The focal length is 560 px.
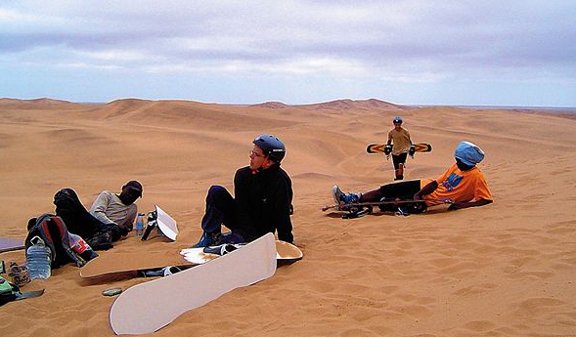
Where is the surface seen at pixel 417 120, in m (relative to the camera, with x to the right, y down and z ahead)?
(8.23, -3.05, 35.60)

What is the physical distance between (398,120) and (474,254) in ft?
25.2

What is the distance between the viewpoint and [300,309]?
4312mm

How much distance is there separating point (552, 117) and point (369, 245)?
39.2 metres

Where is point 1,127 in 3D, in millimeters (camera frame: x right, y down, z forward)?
(-13007, -1864, 25394)

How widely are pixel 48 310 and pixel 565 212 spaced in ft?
18.5

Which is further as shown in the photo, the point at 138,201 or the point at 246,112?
the point at 246,112

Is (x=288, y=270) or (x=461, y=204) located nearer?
(x=288, y=270)

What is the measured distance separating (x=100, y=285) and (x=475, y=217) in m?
4.45

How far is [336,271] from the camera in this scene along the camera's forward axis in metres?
5.30

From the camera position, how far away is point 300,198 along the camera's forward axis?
37.6 feet

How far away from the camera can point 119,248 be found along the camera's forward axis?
6.85 metres

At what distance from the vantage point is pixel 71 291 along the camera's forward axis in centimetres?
511

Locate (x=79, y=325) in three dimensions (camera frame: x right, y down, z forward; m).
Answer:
(-1.59, 1.20, 4.25)

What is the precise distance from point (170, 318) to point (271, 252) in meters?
1.31

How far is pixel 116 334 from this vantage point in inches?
160

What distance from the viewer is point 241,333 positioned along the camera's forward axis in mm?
3886

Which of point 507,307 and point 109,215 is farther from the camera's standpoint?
point 109,215

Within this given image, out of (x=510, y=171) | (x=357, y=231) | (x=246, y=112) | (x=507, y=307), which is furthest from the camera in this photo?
(x=246, y=112)

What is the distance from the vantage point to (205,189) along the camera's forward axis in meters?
13.7

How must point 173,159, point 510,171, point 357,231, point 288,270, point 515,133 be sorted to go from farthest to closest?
point 515,133 > point 173,159 > point 510,171 > point 357,231 > point 288,270

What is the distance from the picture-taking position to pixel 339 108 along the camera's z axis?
79.2 meters

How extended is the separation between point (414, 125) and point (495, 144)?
7.42m
